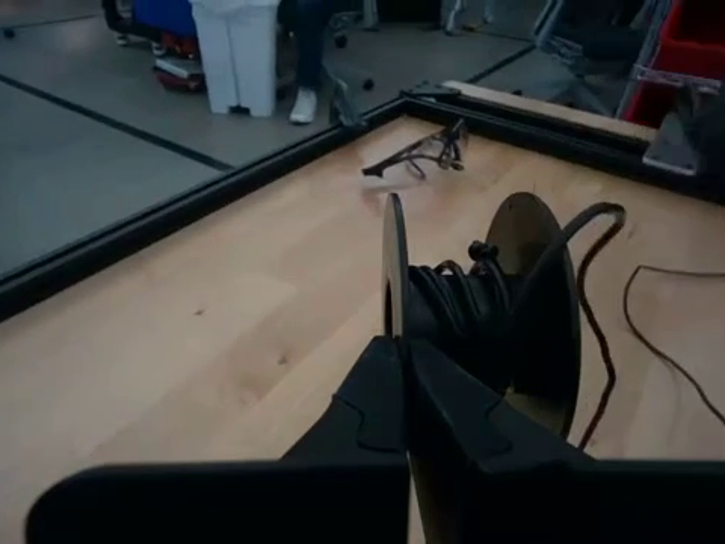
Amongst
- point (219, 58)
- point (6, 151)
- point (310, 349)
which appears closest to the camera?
point (310, 349)

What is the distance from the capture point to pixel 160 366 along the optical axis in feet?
0.94

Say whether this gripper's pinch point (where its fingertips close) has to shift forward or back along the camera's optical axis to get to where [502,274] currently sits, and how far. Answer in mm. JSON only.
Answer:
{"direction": "forward", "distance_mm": 24}

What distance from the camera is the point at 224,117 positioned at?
267.9cm

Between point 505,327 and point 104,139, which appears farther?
point 104,139

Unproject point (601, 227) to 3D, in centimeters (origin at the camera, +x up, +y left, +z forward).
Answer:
(4.0, -21.4, 43.6)

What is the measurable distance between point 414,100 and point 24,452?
0.55 meters

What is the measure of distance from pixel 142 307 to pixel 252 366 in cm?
9.4

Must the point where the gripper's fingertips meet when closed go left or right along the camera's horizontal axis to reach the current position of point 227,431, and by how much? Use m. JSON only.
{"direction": "left", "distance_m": 0.081}

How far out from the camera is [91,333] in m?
0.30

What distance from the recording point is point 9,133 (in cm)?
238.1

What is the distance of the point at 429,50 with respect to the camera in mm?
3499

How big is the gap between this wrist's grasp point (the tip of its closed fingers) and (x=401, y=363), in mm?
19

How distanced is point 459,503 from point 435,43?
4076mm

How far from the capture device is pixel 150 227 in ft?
1.24

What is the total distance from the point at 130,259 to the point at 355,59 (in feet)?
10.52

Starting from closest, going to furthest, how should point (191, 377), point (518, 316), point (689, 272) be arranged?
point (518, 316), point (191, 377), point (689, 272)

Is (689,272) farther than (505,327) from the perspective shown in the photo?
Yes

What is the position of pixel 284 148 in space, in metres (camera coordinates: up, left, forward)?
(0.124, 0.079, 0.494)

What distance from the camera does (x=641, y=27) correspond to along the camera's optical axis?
8.253ft

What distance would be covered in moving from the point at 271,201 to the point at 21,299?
20.7 cm

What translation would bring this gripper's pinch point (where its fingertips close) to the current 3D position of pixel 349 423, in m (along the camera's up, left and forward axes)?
(-0.001, 0.012, -0.043)

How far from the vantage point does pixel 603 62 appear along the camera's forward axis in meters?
2.67

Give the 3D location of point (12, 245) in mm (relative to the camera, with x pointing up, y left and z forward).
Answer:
(91, 1209, 1670)

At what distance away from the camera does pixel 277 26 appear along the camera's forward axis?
246.4cm

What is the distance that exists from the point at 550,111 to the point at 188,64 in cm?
287.2

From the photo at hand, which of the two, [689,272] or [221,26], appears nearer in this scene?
[689,272]
